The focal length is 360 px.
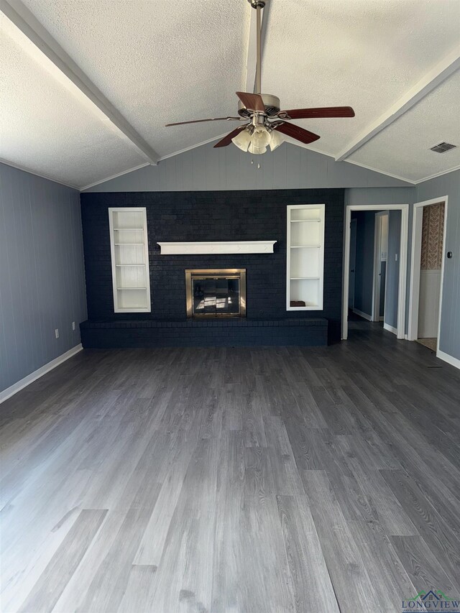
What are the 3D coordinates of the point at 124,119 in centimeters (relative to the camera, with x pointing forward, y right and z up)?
(389, -112, 199)

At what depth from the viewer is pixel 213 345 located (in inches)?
228

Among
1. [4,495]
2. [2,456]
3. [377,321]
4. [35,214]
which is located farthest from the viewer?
[377,321]

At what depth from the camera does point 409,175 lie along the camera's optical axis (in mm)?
5406

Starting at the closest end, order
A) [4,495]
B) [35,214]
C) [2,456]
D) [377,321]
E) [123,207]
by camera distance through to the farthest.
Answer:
[4,495] < [2,456] < [35,214] < [123,207] < [377,321]

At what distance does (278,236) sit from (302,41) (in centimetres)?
314

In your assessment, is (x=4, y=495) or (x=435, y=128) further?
(x=435, y=128)

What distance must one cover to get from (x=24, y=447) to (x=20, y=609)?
4.91ft

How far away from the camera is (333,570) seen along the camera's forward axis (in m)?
1.71

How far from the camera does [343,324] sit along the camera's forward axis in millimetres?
6113

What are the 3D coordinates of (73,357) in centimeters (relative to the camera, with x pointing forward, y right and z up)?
(529, -227, -74)

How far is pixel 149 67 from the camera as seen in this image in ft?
9.88

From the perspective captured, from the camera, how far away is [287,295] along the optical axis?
5965 mm

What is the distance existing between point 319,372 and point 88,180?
4320mm

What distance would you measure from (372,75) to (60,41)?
2429mm

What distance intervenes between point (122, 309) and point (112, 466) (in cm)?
380

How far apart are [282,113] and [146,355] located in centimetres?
395

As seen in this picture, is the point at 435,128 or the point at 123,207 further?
the point at 123,207

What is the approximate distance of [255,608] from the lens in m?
1.53

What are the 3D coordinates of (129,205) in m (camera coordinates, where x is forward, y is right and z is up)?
(5.84, -1.61, 1.61)

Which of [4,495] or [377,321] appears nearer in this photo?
[4,495]

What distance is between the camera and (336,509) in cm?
212

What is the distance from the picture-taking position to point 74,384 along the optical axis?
4.25 metres
